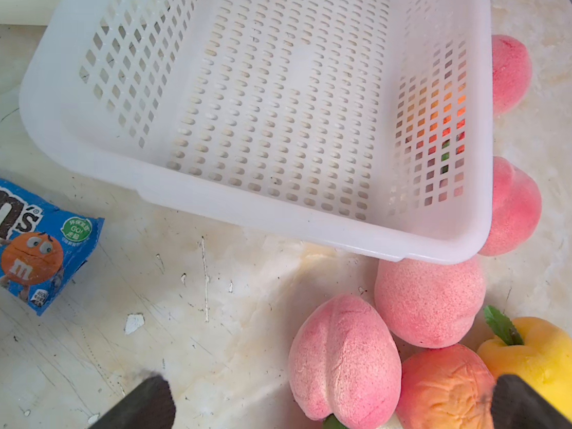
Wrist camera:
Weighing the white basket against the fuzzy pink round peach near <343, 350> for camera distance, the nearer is the fuzzy pink round peach.
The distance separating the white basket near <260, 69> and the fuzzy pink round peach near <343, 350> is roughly 0.234 m.
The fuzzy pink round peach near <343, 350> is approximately 0.070 m in width.
